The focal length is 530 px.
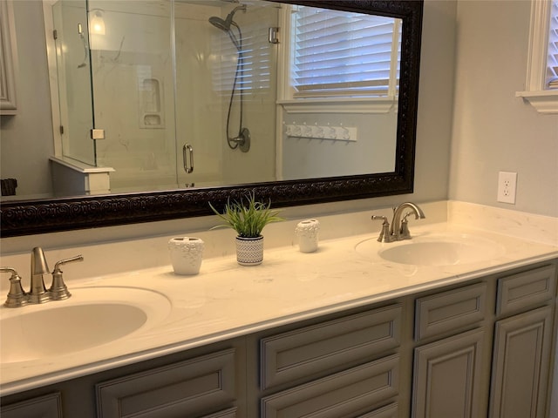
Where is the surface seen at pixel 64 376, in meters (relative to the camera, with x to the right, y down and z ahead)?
(-0.38, 0.30, 0.95)

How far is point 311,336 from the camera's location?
1271 millimetres

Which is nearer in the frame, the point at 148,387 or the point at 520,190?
the point at 148,387

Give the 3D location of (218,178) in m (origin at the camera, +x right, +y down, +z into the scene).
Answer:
(-0.19, -0.09, 1.64)

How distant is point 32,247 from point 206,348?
57 centimetres

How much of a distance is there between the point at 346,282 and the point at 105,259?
666 mm

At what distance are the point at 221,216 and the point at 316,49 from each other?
673 mm

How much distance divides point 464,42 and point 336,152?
0.74 meters

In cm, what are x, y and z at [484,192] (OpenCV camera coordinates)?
(81, -7, 211)

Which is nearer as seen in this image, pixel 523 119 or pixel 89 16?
pixel 89 16

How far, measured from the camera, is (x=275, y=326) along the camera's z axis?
1.20 m

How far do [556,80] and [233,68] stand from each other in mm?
1104

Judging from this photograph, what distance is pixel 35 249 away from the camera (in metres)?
1.29

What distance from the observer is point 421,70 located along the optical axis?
2.07 m

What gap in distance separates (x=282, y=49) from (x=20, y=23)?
78cm

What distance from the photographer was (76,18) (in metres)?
1.37

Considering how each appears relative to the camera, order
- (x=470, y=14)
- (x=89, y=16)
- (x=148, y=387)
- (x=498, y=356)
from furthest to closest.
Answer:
(x=470, y=14) > (x=498, y=356) > (x=89, y=16) > (x=148, y=387)

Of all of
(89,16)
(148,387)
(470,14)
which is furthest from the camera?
(470,14)

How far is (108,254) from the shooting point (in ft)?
4.84

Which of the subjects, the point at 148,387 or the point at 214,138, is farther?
the point at 214,138

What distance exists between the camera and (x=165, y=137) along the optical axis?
153cm

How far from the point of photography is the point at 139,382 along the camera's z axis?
1053 millimetres

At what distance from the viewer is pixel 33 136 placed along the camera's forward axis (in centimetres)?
134
